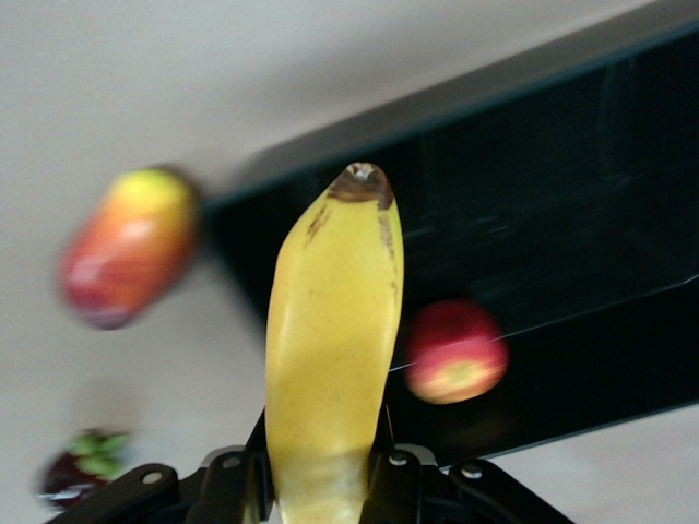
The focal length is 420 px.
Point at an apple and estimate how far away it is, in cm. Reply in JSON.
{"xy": [457, 354], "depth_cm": 29.8}
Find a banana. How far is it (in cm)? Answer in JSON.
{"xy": [335, 299], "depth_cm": 11.7}
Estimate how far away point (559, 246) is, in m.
0.327
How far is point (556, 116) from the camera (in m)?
0.274
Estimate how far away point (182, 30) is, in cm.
23.9
